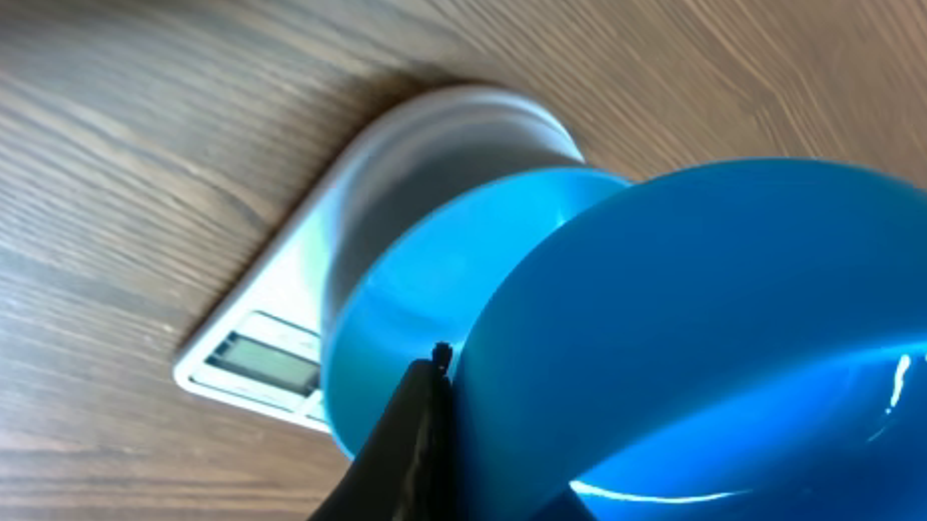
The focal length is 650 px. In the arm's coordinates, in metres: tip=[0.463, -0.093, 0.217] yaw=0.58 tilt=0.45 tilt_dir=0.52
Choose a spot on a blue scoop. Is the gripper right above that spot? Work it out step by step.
Blue scoop: pixel (867, 395)
Where the gripper would land: (234, 23)
Gap right in the image ≈ 0.059 m
Gap up in the image ≈ -0.004 m
Image right, in the arm's axes = (cos(yaw), sin(yaw)) = (cos(0.58), sin(0.58)) = (0.836, 0.548)
Image up, in the arm's axes = (-sin(yaw), cos(yaw)) = (-0.548, 0.836)
Move = gap right · image right + gap up · image up = 0.059 · (0.836, 0.548) + (-0.004) · (-0.548, 0.836) = (0.052, 0.029) m
Goal = tip + move = (0.463, -0.093) + (0.052, 0.029) = (0.515, -0.064) m
Length of the move = √(0.052² + 0.029²) = 0.060 m
Lined up (within 0.02 m)? 0.060 ≥ 0.02, so no
